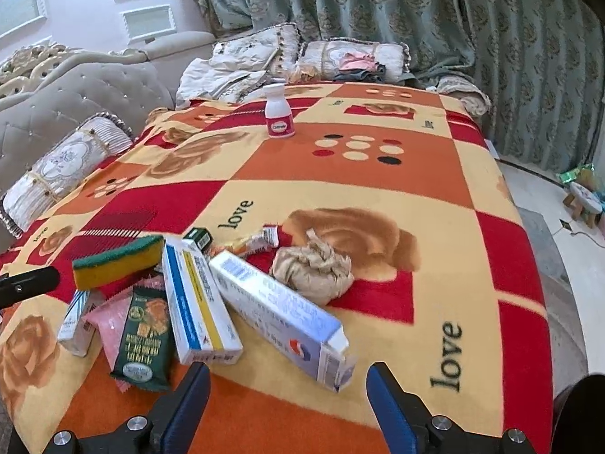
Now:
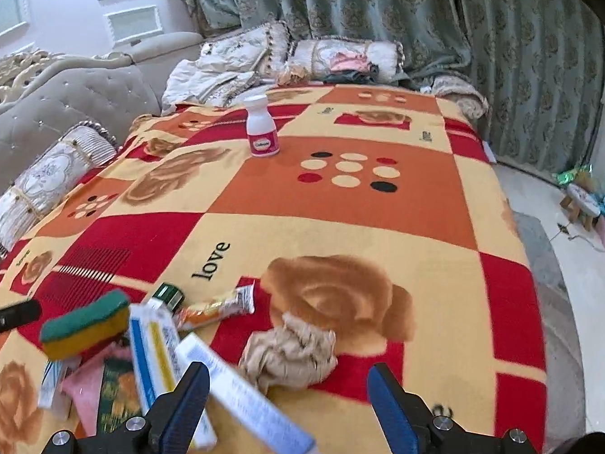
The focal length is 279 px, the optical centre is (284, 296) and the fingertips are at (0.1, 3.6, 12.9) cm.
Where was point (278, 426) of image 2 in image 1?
[306, 311]
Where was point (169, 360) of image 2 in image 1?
[200, 280]
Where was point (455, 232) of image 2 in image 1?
[454, 195]
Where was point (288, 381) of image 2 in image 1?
[311, 292]
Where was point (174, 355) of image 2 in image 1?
[204, 278]
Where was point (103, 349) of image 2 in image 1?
[131, 285]
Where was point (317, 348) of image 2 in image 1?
[336, 264]
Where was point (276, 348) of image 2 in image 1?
[301, 258]
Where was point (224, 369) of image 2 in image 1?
[256, 272]
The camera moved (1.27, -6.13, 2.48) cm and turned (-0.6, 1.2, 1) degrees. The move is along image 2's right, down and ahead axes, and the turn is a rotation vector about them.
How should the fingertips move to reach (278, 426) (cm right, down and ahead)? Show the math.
Same point in image 1: (306, 311)
Lens distortion: too large to triangulate
Depth by eye ≈ 13.5 cm
Right of the camera ≈ -0.3 cm
Down from the camera ≈ 6.8 cm
From the fingertips = (right, down, depth) − fingertips = (-0.3, 6.8, 13.5) − (0.1, 3.6, 12.9) = (-0.4, 3.2, 0.6) cm
If I closed now, would that point be between the fingertips? no
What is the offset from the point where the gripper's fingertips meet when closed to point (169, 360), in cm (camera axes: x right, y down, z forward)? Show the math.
Same point in image 1: (200, 280)
Lens distortion: too large to triangulate
Depth by eye ≈ 18.8 cm
Right of the camera ≈ -8.4 cm
Down from the camera ≈ 4.7 cm
From the fingertips = (right, down, depth) − fingertips = (-8.4, 4.7, 18.8) − (0.1, 3.6, 12.9) = (-8.5, 1.1, 5.9) cm
If I closed now, would that point be between the fingertips? no
